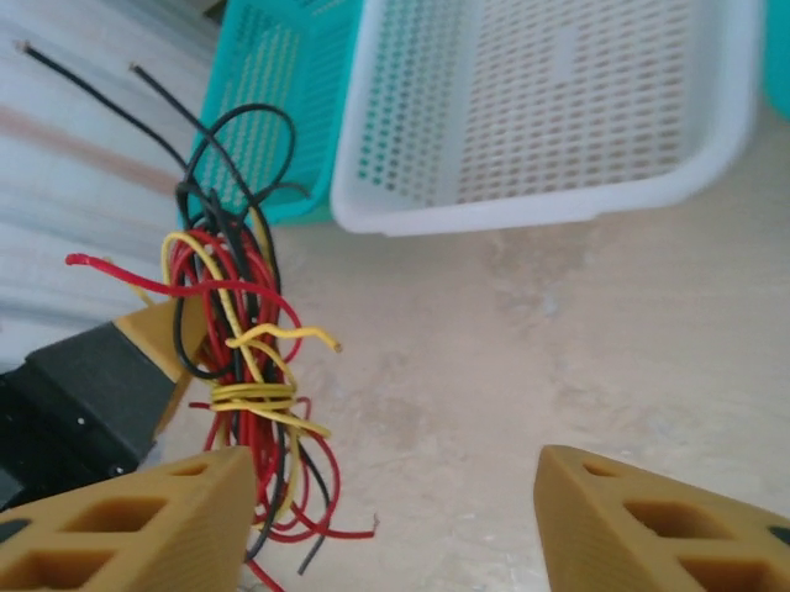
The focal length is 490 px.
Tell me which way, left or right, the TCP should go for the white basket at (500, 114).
right
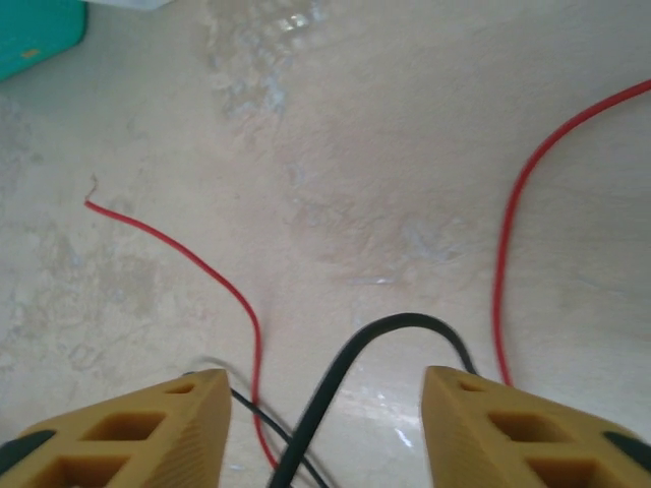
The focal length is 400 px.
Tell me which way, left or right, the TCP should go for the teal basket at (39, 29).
left
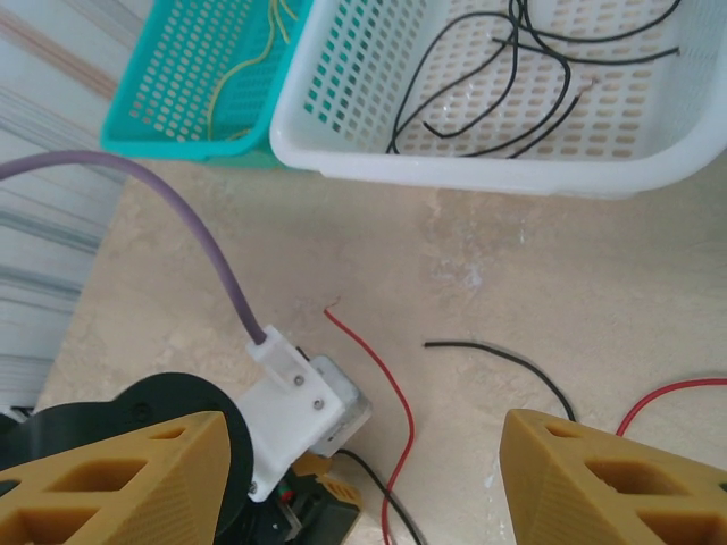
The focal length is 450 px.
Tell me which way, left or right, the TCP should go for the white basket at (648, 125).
right
